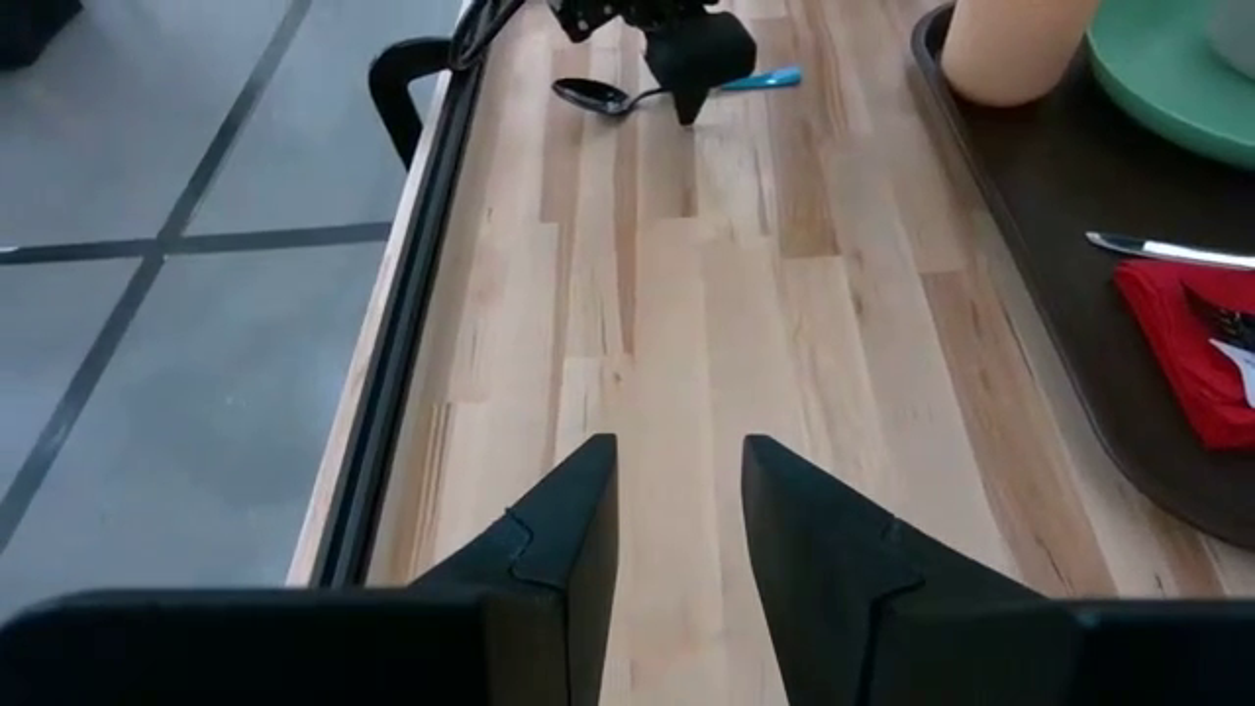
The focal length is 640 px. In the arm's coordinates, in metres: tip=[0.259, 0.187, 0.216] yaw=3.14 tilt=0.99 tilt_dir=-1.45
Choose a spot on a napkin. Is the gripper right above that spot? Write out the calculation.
Napkin: at (1204, 379)
Where the gripper would land: (751, 685)
Gap right in the image ~ 0.239 m
Gap up in the image ~ 0.127 m
Image right, in the arm's axes = (cos(yaw), sin(yaw)) = (cos(3.14), sin(3.14)) = (-1.000, 0.002)
Image up, in the arm's axes = (-sin(yaw), cos(yaw)) = (-0.002, -1.000)
Move = gap right * image right + gap up * image up = 0.239 * (-1.000, 0.002) + 0.127 * (-0.002, -1.000) = (-0.239, -0.127) m
New position = tip + move = (0.259, 0.187) + (-0.239, -0.127) = (0.020, 0.060) m
Distance to move = sqrt((-0.239)**2 + (-0.127)**2) = 0.271 m
Lined up (within 0.02 m)? 0.271 >= 0.02, so no
